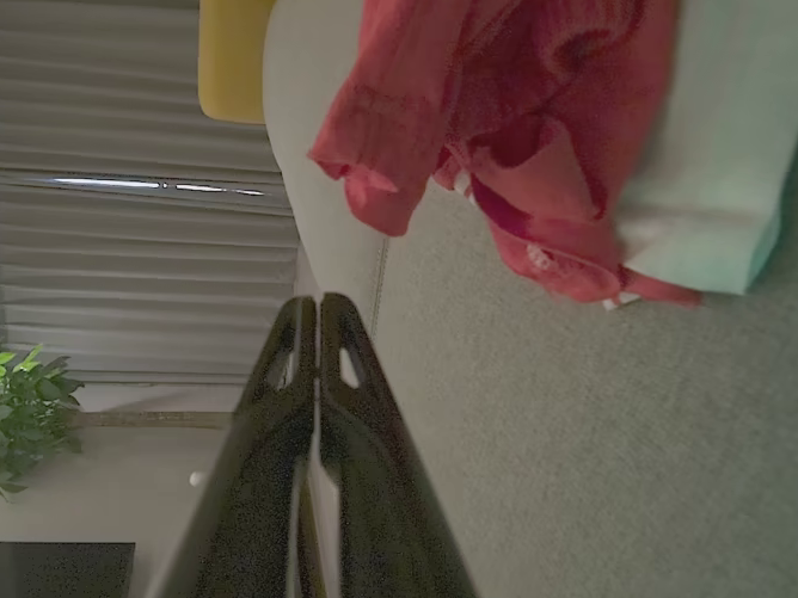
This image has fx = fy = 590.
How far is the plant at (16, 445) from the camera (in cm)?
326.8
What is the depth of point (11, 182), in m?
3.651
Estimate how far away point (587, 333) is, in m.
0.176
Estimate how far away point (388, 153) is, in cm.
13.2
